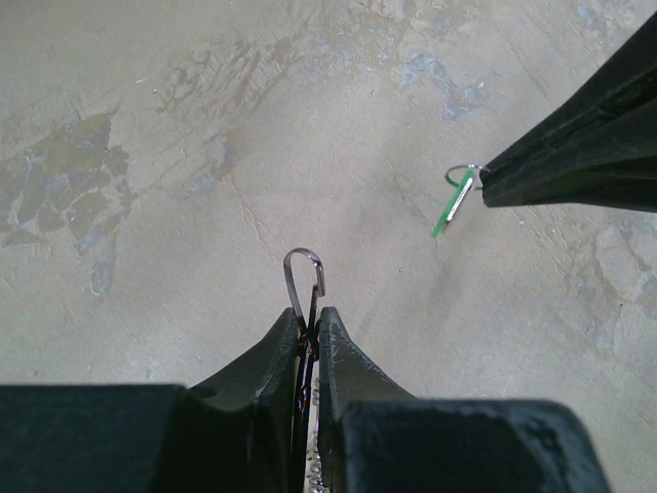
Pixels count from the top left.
Of the spot at pixel (218, 362) and the spot at pixel (41, 63), which one is farther from the camera?
The spot at pixel (41, 63)

How far off is the spot at pixel (17, 104) from whoever took this picture?
25.3 cm

What's the length of the vector from the spot at pixel (17, 104) to the spot at pixel (423, 336)?
29.2 cm

How far is the spot at pixel (423, 336) from me, looking through this camera?
22.7 cm

Is the spot at pixel (175, 442) or the spot at pixel (464, 373) the nearer one?
The spot at pixel (175, 442)

Distance of the spot at pixel (464, 373) relative to the spot at pixel (175, 442)?
21.8 cm

How far does the spot at pixel (210, 420) lie from the point of view of this shot?
3.4 cm

Report the point-to-point distance between the spot at pixel (41, 63) and the spot at pixel (218, 362).
22.7 cm

